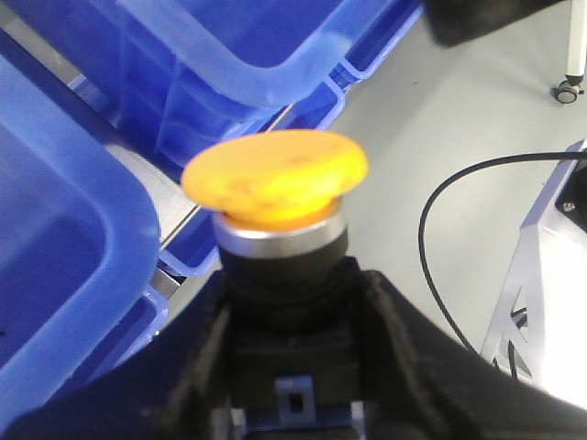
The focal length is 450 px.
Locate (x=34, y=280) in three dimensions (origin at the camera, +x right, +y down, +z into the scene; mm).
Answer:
(-156, 47, 274)

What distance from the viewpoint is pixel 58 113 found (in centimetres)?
14.3

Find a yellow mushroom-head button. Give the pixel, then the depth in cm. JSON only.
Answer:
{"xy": [275, 178], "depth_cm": 9.2}

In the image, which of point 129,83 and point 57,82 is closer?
point 129,83

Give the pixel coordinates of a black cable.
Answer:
[426, 268]

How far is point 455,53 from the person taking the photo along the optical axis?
4.207 ft

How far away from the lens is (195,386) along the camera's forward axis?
0.066 meters

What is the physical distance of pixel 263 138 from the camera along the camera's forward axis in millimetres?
116

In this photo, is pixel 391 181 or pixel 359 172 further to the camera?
pixel 391 181

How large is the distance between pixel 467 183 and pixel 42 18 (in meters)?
1.125

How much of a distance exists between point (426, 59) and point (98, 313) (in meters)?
1.276

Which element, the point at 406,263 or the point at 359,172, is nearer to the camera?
the point at 359,172

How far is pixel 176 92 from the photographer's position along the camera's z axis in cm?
19.7

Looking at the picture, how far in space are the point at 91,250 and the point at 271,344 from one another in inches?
8.77

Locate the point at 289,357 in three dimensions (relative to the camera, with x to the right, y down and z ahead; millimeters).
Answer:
(-1, 33, 95)

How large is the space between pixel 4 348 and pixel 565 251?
44.3 cm

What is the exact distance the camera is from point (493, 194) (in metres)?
1.203

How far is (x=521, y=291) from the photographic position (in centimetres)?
46.7

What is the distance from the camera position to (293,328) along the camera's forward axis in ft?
0.325
